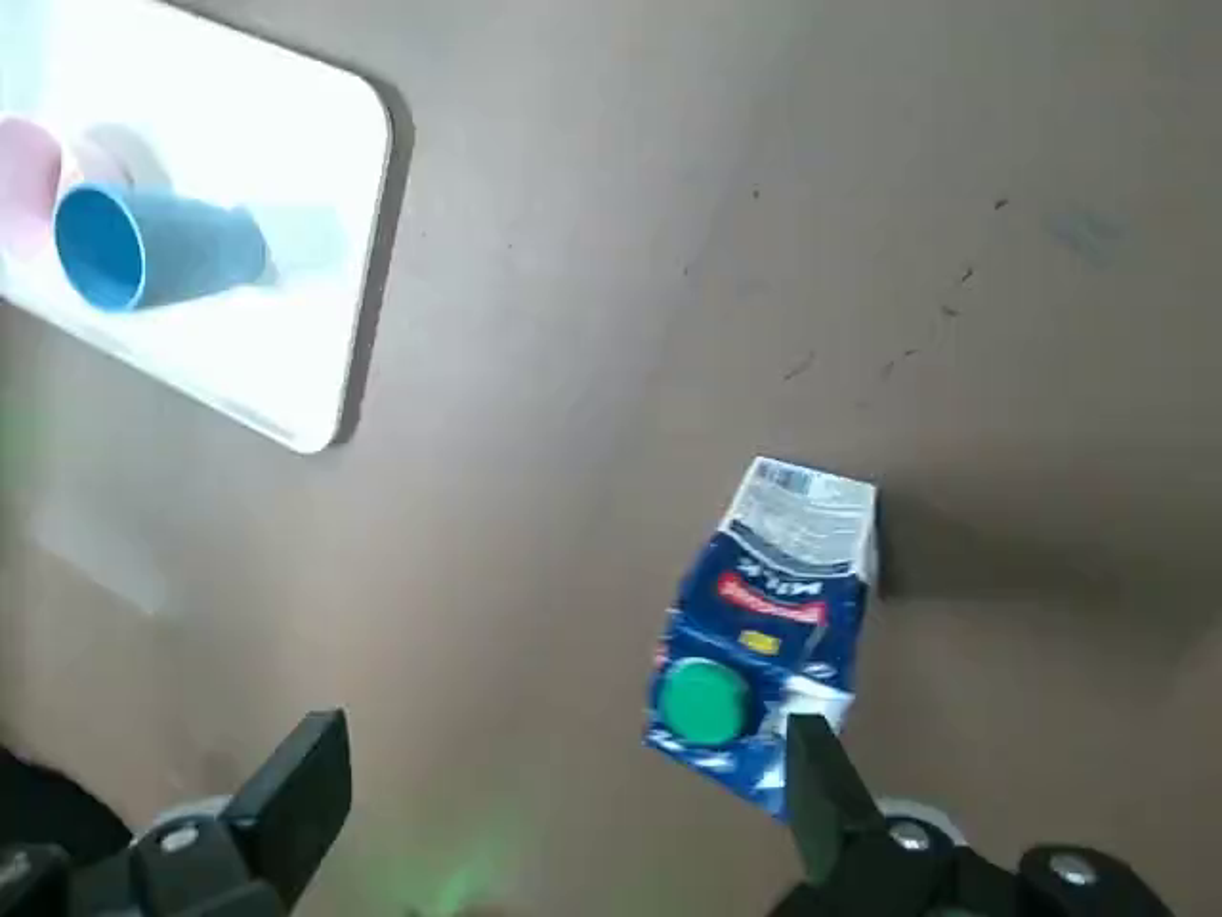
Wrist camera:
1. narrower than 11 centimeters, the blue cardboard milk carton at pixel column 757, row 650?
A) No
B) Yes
B)
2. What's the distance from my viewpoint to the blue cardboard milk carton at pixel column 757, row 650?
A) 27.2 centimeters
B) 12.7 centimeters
A)
